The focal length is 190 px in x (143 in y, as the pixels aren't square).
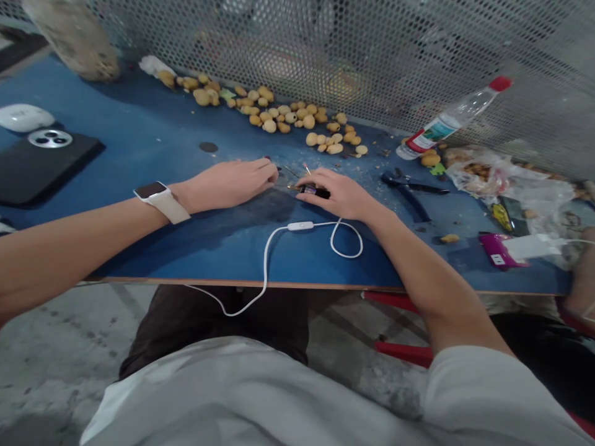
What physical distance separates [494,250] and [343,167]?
408mm

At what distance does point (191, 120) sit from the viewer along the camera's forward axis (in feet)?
1.212

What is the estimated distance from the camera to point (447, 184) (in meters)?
0.566

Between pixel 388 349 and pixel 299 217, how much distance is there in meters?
1.333

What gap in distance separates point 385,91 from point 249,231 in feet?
1.857

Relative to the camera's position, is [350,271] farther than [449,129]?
No

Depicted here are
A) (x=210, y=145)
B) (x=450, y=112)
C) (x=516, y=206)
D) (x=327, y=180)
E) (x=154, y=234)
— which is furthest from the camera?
(x=516, y=206)

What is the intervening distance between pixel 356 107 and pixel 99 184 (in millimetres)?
614

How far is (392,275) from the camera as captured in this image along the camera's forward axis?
0.339 m

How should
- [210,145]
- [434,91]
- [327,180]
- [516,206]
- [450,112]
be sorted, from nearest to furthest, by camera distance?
[327,180] → [210,145] → [450,112] → [434,91] → [516,206]

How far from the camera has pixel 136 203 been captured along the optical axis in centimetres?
20.5

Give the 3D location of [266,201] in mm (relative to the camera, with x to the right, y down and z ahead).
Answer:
(-54, -49, 331)

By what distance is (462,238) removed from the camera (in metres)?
0.465

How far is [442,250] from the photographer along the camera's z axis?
1.379 ft

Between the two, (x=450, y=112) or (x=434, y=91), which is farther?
(x=434, y=91)

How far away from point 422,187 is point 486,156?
0.279 metres

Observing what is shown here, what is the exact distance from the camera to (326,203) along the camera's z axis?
0.331 m

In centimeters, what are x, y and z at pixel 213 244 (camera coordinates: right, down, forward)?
(-12.0, 4.1, 26.7)

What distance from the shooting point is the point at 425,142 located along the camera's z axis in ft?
1.628

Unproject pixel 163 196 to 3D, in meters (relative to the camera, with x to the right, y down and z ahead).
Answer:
(-0.148, -0.039, 0.202)

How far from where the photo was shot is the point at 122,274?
0.217 metres

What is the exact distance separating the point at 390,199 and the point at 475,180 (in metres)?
0.282

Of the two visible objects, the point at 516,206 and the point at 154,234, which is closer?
the point at 154,234
